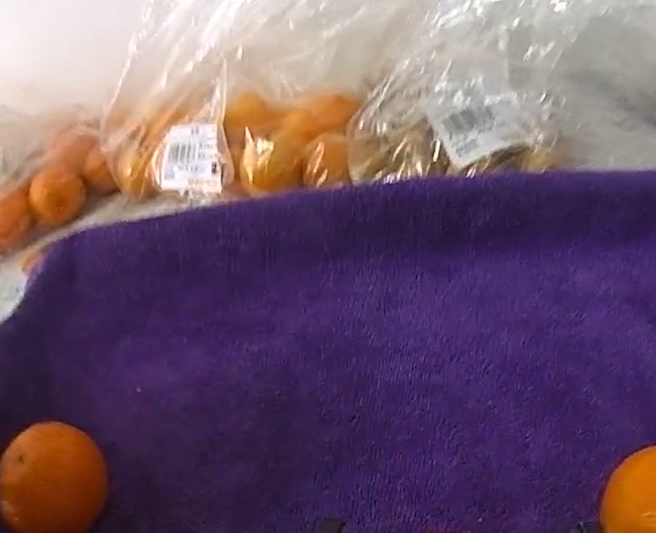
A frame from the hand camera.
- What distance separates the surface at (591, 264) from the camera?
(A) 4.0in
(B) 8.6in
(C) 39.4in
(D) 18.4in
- B
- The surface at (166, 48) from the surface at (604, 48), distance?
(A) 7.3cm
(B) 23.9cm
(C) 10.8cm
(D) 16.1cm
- B
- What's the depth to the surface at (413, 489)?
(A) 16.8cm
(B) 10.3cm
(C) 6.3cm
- A
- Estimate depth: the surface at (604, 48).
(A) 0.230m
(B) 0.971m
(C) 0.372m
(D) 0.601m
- A
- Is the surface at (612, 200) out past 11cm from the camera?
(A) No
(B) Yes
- B
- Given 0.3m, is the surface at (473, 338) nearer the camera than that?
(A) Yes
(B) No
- A
